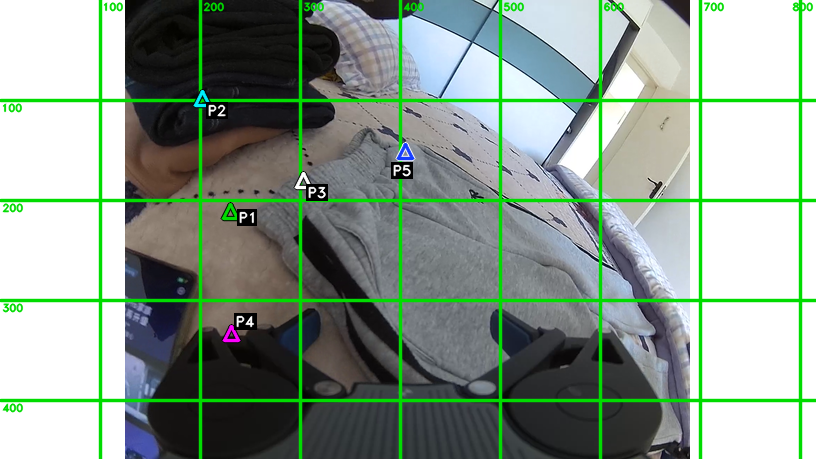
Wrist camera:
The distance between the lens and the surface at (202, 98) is 13.1 cm.
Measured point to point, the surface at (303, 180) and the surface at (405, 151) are 17.4 cm apart.
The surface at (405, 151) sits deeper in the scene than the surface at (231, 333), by 20.5 cm.
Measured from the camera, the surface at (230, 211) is 16.9 cm away.
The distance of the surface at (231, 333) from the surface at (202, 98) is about 17.1 cm.
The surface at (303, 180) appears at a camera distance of 17.9 cm.
